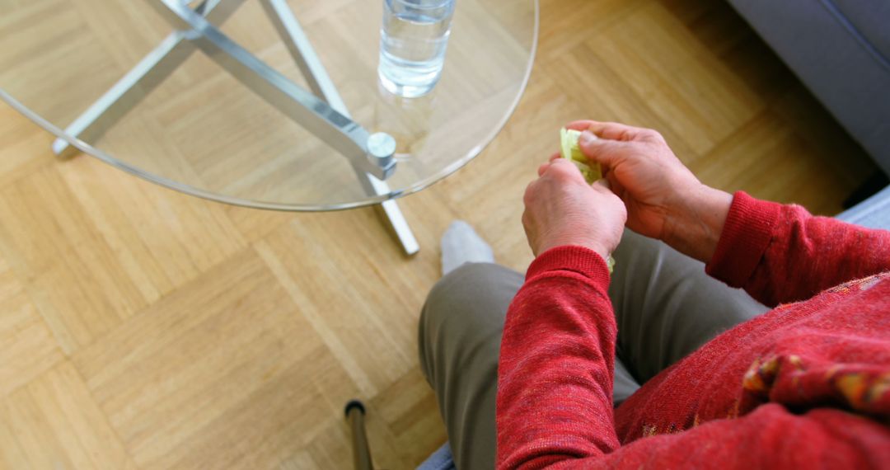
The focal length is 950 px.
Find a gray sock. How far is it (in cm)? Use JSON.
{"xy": [463, 246], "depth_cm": 139.6}
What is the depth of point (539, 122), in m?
1.580
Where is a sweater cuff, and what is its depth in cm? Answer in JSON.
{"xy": [743, 238], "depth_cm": 95.0}
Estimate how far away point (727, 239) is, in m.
0.954
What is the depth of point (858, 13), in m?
1.397
